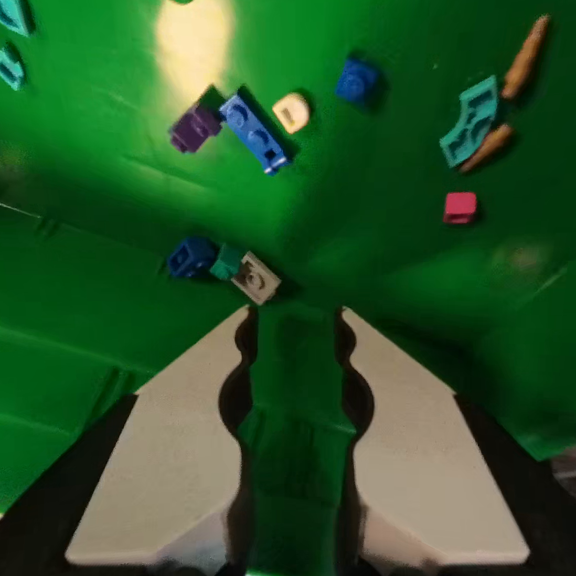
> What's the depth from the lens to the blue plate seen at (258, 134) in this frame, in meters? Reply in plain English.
The blue plate seen at (258, 134) sits 0.121 m from the camera.
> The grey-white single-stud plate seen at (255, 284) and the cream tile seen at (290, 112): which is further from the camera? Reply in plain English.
Of the grey-white single-stud plate seen at (255, 284) and the cream tile seen at (290, 112), the one farther from the camera is the grey-white single-stud plate.
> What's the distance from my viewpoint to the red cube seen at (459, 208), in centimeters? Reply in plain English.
The distance between the lens and the red cube seen at (459, 208) is 12.6 cm.
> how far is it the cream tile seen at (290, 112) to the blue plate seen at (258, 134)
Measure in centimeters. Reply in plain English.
The distance from the cream tile seen at (290, 112) to the blue plate seen at (258, 134) is 1.0 cm.
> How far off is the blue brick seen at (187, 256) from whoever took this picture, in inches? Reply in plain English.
Looking through the camera, the blue brick seen at (187, 256) is about 6.3 in away.
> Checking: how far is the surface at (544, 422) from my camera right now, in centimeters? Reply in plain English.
The surface at (544, 422) lies at roughly 13.0 cm from the camera.
